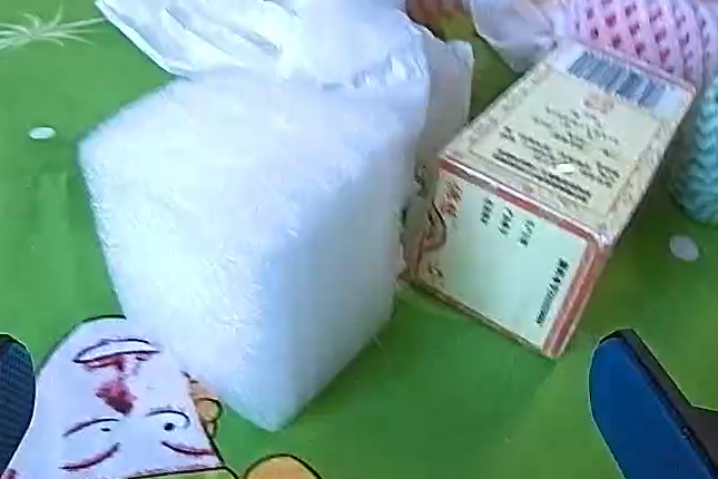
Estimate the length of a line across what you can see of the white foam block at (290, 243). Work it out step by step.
Actual span ≈ 8.7 cm
Edges: (145, 98), (378, 331)
Apparent span = √((378 − 145)² + (331 − 98)²) = 330 px
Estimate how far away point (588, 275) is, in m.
0.161
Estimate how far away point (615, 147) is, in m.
0.181
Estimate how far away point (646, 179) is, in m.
0.170
